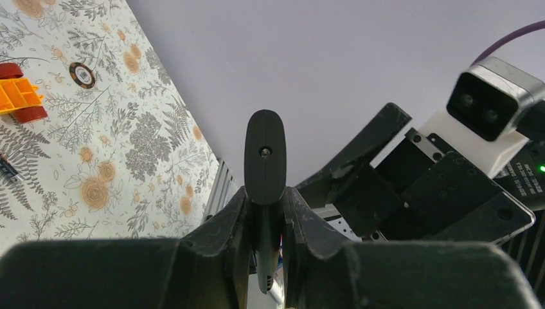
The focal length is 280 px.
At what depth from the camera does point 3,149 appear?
0.290 m

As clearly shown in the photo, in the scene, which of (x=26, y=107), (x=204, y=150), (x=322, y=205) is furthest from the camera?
(x=204, y=150)

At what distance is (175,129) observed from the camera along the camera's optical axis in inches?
24.81

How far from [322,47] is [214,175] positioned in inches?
16.86

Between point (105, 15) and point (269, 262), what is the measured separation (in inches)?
22.61

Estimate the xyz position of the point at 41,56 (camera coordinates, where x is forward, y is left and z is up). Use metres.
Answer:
(0.360, 0.306, 0.133)

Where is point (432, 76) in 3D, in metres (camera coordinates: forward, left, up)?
(0.667, -0.387, 0.197)

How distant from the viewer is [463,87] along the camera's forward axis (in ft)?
0.613

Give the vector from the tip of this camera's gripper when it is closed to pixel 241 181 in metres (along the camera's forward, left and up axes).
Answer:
(0.739, 0.100, -0.057)

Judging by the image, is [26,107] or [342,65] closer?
[26,107]

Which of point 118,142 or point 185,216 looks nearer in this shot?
point 118,142

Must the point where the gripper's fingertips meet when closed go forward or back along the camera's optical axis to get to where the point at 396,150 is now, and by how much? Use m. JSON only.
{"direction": "forward", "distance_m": 0.076}

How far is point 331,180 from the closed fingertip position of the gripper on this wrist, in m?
0.076

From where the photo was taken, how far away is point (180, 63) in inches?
26.53

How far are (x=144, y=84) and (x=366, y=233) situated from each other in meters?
0.522

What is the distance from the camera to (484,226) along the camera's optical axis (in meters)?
0.163

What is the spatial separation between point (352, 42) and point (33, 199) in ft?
2.089

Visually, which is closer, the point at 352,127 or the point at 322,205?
the point at 322,205

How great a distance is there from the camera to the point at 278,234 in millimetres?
108

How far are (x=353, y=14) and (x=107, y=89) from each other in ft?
1.686

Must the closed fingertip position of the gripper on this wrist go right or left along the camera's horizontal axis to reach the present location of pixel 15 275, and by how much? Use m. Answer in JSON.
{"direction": "left", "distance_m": 0.027}

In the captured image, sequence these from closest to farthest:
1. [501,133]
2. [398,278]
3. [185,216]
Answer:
1. [398,278]
2. [501,133]
3. [185,216]

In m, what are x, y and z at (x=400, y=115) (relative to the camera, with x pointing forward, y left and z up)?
(0.208, -0.096, 0.032)

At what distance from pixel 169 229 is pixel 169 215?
27 mm

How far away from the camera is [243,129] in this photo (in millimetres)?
781

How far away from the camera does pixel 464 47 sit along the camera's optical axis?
24.49 inches

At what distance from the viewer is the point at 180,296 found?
1.44 inches
